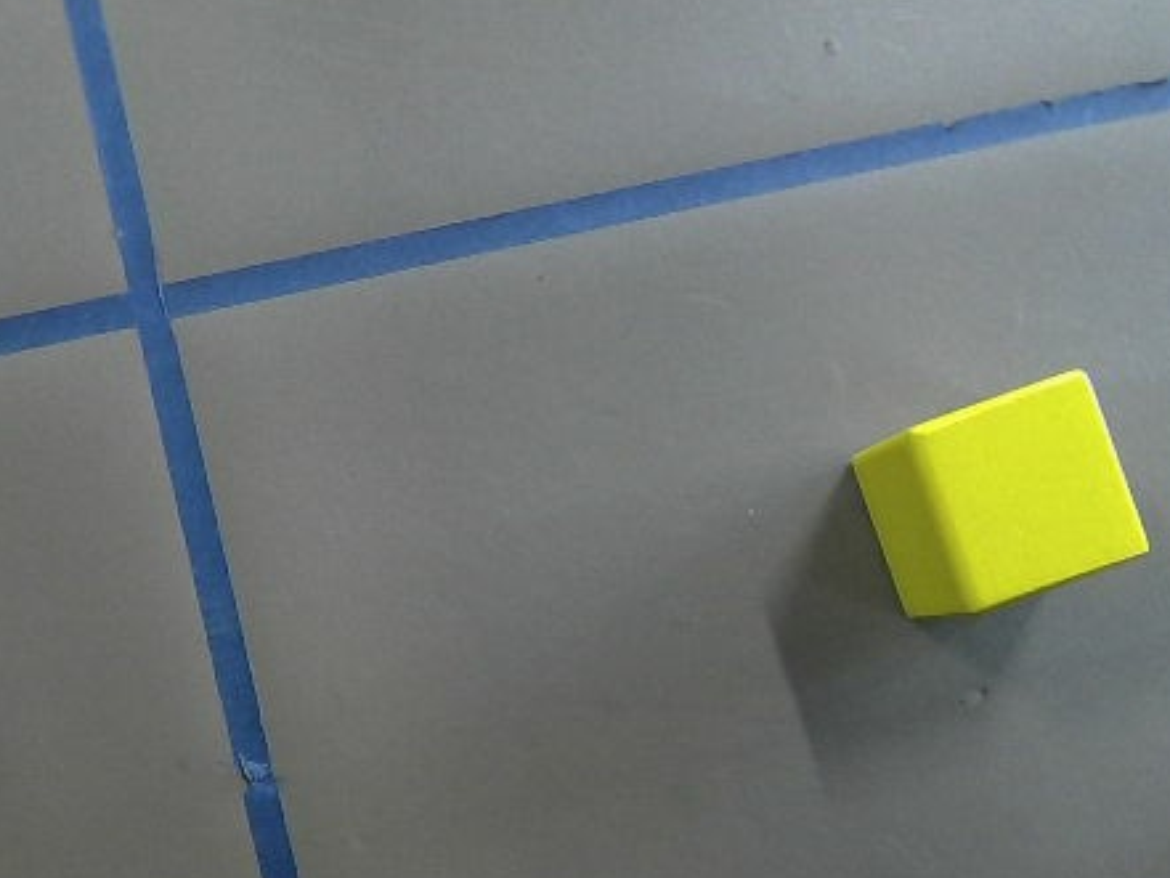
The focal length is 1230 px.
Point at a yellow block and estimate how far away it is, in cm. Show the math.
Location: (998, 497)
Opposite edges: (882, 541), (1115, 459)
Apparent span = √((1115 - 882)² + (541 - 459)²) = 247 px
Real span ≈ 6.1 cm
Depth = focal length × real span / apparent span = 1230 × 6.1 / 247 = 30.4 cm
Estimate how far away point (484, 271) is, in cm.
34.9
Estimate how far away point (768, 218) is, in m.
0.354
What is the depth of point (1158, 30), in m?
0.362
